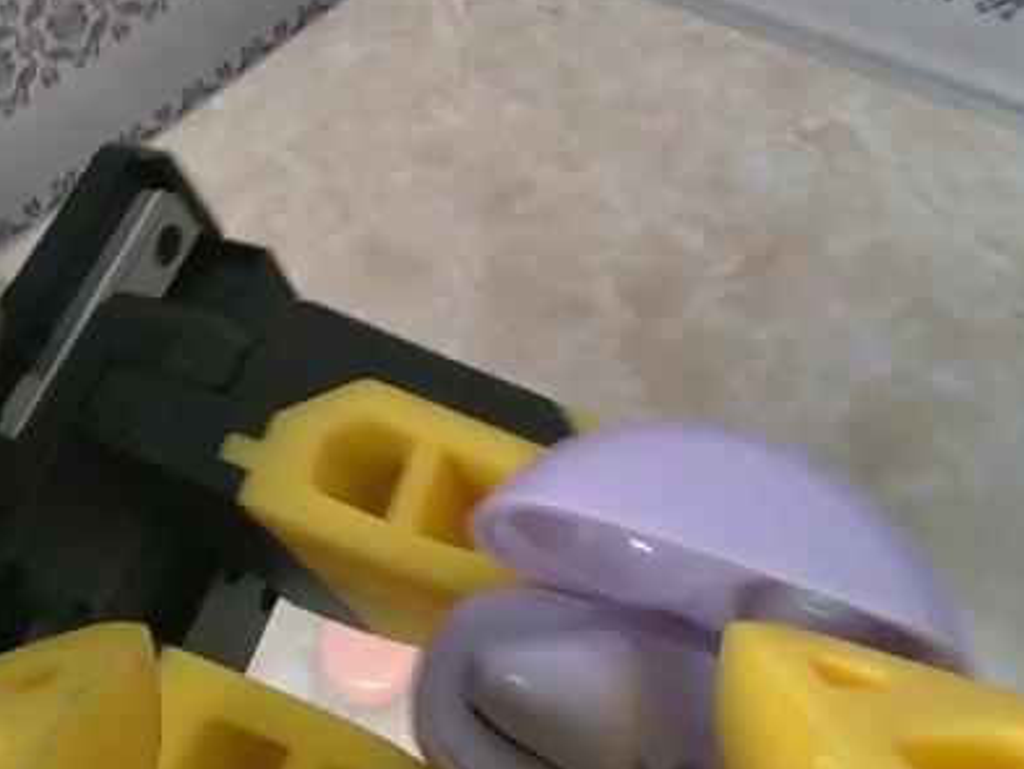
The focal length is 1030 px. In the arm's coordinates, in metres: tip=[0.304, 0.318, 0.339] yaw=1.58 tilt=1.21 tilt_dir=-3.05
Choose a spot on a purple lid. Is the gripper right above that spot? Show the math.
Purple lid: at (707, 525)
Going straight down, the gripper lands at: (454, 703)
Error right in the picture ≈ 0.026 m
Error up in the picture ≈ 0.009 m
Picture right, in the arm's axes = (cos(yaw), sin(yaw)) = (cos(1.58), sin(1.58)) = (-0.009, 1.000)
Picture up, in the arm's axes = (-sin(yaw), cos(yaw)) = (-1.000, -0.009)
Move = error right × picture right + error up × picture up = 0.026 × (-0.009, 1.000) + 0.009 × (-1.000, -0.009) = (-0.009, 0.026) m
Target = tip + move = (0.304, 0.318) + (-0.009, 0.026) = (0.295, 0.344) m
Distance to move = √((-0.009)² + 0.026²) = 0.028 m
Lined up (within 0.02 m)? 0.028 ≥ 0.02, so no
